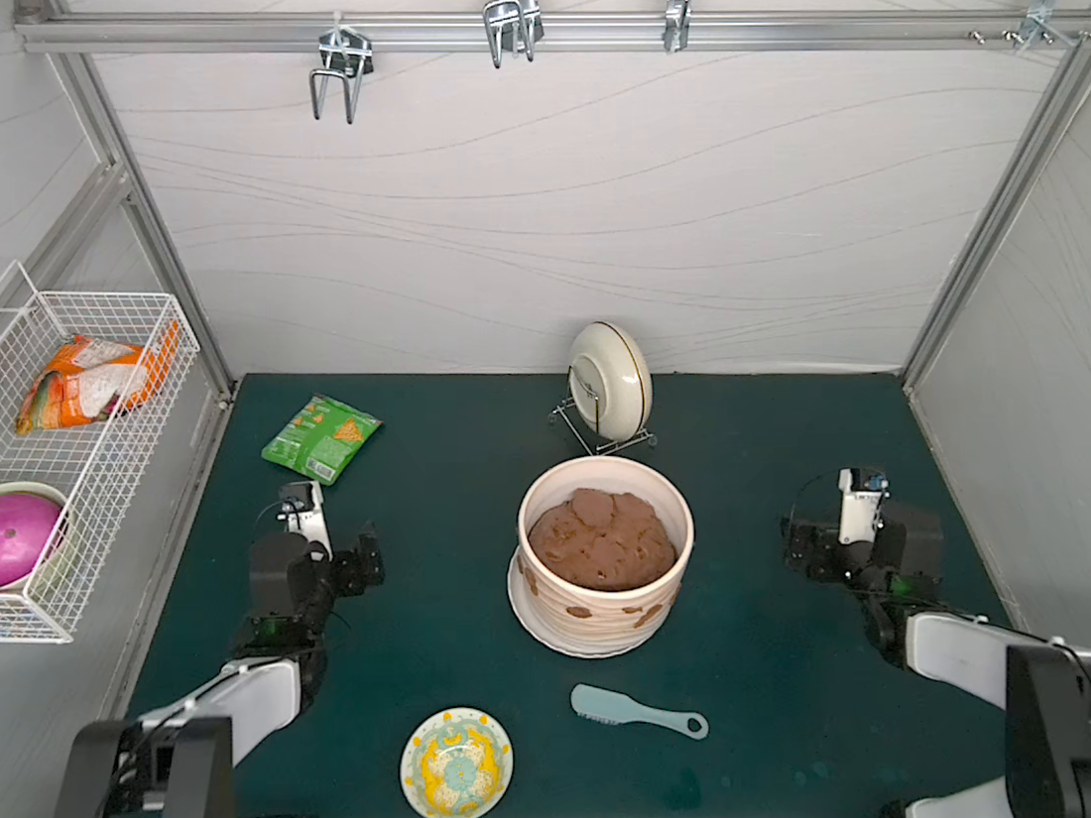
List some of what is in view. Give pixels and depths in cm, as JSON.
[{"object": "white ceramic pot with mud", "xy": [602, 556], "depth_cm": 89.0}, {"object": "green snack packet", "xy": [322, 439], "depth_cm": 111.5}, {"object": "yellow teal patterned bowl", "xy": [455, 760], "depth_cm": 83.1}, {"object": "cream plate on rack", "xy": [610, 387], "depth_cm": 101.2}]
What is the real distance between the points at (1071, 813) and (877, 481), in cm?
42.0
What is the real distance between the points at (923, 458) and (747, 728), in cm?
55.7
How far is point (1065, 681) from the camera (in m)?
0.478
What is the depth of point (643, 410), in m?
1.013
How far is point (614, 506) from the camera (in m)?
0.927
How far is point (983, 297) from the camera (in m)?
1.096
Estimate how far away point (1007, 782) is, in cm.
51.6
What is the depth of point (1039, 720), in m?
0.467
